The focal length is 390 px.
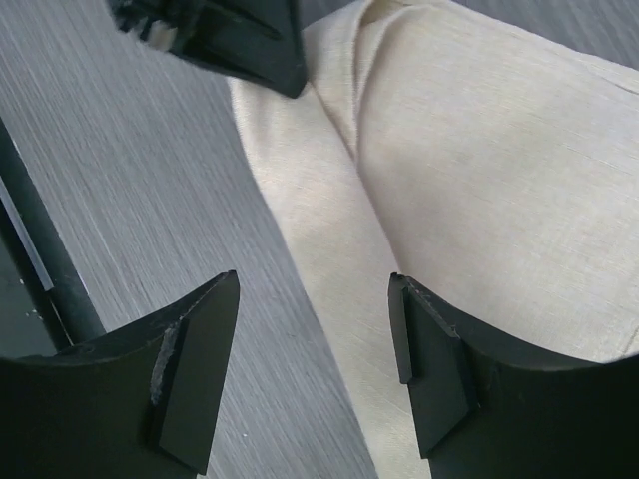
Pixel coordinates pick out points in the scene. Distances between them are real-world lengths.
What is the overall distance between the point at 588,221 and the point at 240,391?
0.719 ft

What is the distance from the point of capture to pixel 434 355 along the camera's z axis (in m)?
0.098

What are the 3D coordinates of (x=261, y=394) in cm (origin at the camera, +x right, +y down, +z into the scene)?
(-3.7, 9.6, 23.9)

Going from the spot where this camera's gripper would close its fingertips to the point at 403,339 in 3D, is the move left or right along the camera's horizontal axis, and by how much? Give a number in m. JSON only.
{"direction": "right", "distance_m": 0.032}

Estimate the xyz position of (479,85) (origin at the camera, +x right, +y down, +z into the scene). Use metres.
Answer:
(0.084, -0.081, 0.206)

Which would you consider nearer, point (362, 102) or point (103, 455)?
point (103, 455)

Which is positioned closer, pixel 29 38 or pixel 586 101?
pixel 586 101

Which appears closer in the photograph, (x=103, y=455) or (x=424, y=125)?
(x=103, y=455)

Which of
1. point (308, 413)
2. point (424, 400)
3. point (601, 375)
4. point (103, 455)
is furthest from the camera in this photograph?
point (308, 413)

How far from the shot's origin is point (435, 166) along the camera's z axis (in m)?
0.212

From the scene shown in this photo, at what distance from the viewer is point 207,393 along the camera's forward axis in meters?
0.113

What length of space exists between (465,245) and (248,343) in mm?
140

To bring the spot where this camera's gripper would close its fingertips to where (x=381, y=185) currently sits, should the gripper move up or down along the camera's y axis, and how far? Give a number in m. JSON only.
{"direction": "up", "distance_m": 0.048}

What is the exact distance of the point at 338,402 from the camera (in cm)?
23.0

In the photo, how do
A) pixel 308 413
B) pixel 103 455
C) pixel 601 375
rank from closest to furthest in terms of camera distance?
pixel 601 375 < pixel 103 455 < pixel 308 413

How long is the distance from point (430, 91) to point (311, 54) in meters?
0.071

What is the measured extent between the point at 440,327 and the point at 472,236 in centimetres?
13.1

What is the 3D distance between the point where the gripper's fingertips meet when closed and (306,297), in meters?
0.083

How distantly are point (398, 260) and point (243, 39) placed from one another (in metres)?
0.135

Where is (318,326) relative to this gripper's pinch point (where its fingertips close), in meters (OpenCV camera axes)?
(0.001, 0.034, 0.081)

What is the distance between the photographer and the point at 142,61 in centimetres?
24.2

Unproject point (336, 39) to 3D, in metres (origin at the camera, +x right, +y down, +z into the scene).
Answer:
(0.009, -0.112, 0.218)

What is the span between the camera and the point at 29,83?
258 millimetres

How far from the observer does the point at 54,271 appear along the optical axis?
0.265m

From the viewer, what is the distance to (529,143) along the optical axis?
0.202 meters

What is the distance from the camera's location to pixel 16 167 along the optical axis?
0.265 metres

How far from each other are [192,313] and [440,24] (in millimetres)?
197
